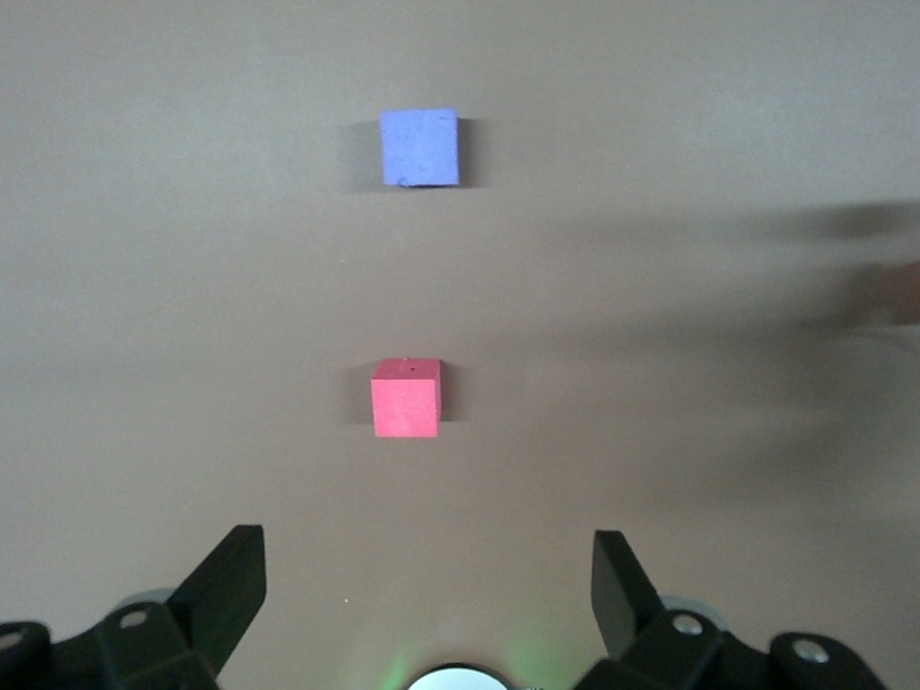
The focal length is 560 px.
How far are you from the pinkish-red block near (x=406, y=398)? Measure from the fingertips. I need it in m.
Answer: 0.360 meters
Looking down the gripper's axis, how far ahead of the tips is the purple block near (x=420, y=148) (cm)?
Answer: 31.0 centimeters
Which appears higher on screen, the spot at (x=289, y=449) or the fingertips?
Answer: the spot at (x=289, y=449)
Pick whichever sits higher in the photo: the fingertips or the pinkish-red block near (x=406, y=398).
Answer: the pinkish-red block near (x=406, y=398)
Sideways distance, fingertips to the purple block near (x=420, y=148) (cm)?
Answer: left by 2.6 centimeters
